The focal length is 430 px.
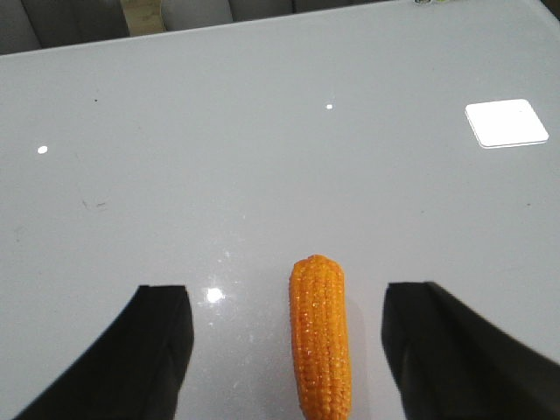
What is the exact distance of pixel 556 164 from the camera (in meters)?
0.449

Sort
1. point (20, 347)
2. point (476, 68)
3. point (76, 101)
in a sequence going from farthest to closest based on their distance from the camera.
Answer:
1. point (76, 101)
2. point (476, 68)
3. point (20, 347)

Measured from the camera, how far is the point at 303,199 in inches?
18.22

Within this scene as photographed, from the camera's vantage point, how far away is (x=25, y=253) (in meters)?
0.462

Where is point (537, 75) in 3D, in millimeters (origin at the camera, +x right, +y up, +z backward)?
(330, 157, -551)

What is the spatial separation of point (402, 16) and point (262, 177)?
0.400 meters

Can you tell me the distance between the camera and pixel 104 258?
44.3cm

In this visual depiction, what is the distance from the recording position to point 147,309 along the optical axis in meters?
0.102

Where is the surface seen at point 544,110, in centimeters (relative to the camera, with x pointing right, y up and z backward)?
(31.1, 10.4, -50.6)

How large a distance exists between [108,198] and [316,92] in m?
0.300

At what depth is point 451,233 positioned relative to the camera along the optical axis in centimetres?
41.0

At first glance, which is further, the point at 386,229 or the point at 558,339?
the point at 386,229

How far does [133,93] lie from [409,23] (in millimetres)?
437

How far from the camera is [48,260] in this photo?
1.481 feet

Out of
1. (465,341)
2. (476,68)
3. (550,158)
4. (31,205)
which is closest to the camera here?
(465,341)

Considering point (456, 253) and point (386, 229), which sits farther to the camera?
point (386, 229)

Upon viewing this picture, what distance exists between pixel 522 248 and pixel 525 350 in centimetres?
35.6

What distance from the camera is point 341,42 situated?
2.180ft

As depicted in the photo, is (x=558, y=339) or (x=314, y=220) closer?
(x=558, y=339)

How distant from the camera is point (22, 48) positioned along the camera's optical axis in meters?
1.044

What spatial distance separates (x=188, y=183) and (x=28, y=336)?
0.217 m

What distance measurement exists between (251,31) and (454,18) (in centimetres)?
32.1

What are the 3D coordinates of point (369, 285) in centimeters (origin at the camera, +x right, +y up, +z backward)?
(8.3, -7.7, -38.5)
